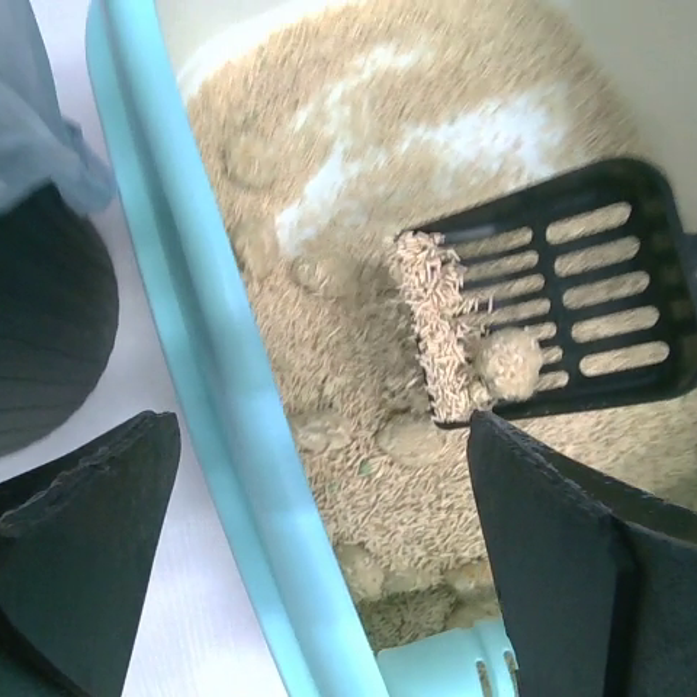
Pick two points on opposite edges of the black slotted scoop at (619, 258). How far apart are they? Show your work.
Physical size ≈ 10.0 cm
Edge pixels: (587, 168), (670, 397)
Apparent size = √((670 − 587)² + (397 − 168)²) = 244 px
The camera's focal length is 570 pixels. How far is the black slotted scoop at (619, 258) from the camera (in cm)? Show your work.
Distance = focal length × physical size / apparent size = 570 × 10.0 / 244 = 23.4 cm
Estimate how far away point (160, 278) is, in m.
0.257
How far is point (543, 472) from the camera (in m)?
0.099
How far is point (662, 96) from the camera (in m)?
0.337
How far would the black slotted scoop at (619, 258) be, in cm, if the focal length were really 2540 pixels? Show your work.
Distance = focal length × physical size / apparent size = 2540 × 10.0 / 244 = 104.1 cm
